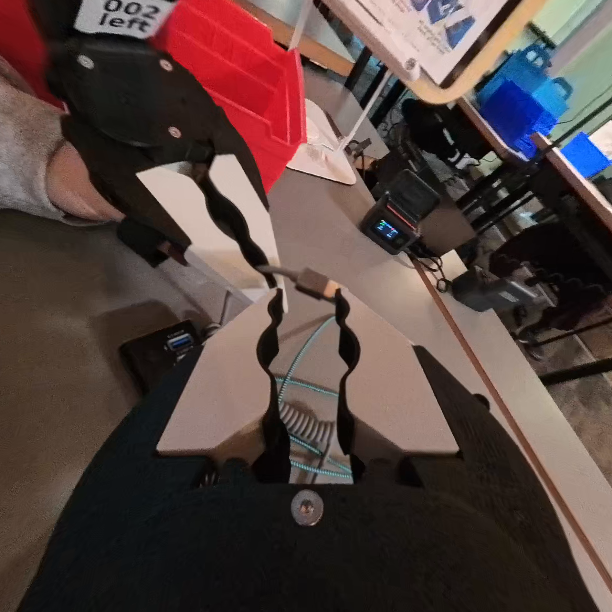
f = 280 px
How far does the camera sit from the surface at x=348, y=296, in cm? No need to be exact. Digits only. 12
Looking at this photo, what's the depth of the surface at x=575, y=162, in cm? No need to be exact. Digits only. 141
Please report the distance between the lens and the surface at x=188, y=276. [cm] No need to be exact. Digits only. 25
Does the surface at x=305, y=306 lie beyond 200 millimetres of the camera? Yes.
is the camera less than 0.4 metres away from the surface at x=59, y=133 Yes.
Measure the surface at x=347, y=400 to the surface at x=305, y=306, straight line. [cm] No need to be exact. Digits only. 23
